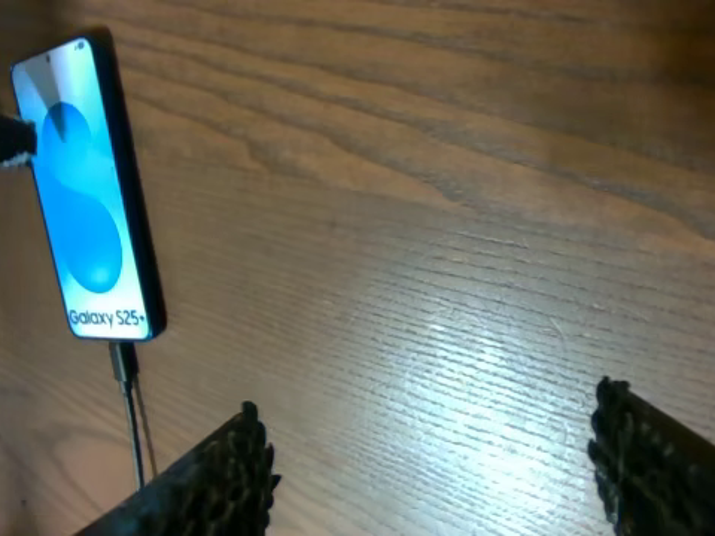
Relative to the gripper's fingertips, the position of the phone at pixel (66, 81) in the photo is higher.
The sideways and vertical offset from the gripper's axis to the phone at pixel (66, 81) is 0.177 metres to the left and 0.056 metres up.
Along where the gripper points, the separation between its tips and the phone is 0.186 metres.
